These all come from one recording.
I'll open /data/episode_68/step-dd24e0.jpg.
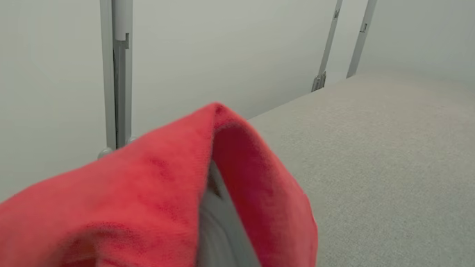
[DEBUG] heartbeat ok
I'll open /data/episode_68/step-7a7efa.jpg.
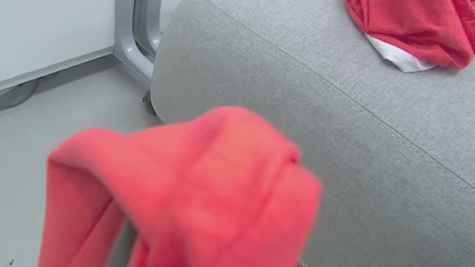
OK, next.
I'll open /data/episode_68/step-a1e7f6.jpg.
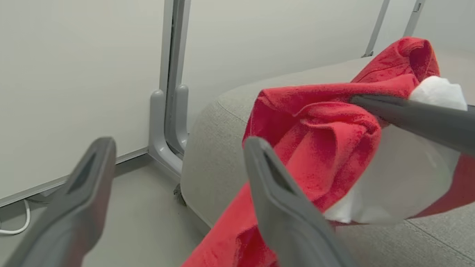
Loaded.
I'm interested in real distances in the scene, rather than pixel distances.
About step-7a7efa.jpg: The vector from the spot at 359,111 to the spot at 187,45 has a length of 24 cm.
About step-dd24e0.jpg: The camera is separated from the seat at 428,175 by 59 cm.
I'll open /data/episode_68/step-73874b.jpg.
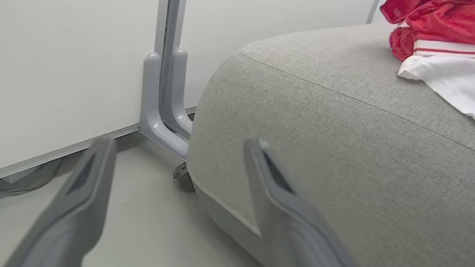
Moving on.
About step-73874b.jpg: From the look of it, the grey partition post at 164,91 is 76 cm from the camera.
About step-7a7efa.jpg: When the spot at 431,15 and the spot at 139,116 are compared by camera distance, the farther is the spot at 139,116.
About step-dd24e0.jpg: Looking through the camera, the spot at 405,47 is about 135 cm away.
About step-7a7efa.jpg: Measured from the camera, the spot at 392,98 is 36 cm away.
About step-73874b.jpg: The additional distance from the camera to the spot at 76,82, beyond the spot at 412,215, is 23 cm.
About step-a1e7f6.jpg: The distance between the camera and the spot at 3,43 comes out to 52 cm.
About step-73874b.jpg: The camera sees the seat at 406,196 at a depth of 34 cm.
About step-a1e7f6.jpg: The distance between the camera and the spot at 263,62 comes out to 109 cm.
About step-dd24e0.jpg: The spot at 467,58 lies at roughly 123 cm from the camera.
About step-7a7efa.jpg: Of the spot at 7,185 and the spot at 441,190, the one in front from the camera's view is the spot at 441,190.
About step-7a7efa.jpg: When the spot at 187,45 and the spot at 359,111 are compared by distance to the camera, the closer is the spot at 359,111.
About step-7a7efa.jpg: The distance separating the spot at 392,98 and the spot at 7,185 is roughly 58 cm.
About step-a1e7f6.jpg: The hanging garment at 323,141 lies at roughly 19 cm from the camera.
